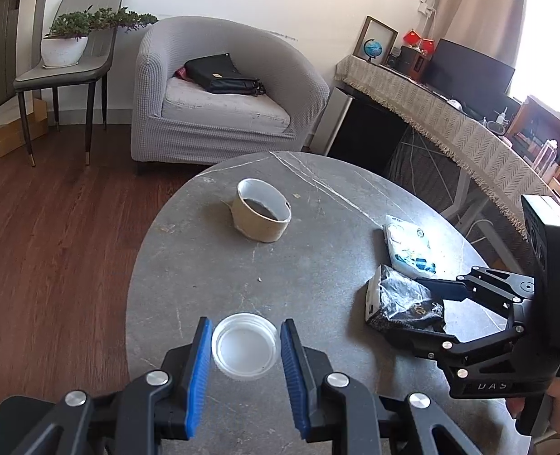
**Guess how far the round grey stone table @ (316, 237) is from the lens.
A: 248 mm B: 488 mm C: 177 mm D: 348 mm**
A

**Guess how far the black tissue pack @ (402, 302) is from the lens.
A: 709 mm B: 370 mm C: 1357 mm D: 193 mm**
D

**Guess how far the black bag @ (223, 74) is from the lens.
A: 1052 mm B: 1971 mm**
A

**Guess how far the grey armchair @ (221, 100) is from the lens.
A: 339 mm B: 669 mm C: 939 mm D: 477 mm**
C

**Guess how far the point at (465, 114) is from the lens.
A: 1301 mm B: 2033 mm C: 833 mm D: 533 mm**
C

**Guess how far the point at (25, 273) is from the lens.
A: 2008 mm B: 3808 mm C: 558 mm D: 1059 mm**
C

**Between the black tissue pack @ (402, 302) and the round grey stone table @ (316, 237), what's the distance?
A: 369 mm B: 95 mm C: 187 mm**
B

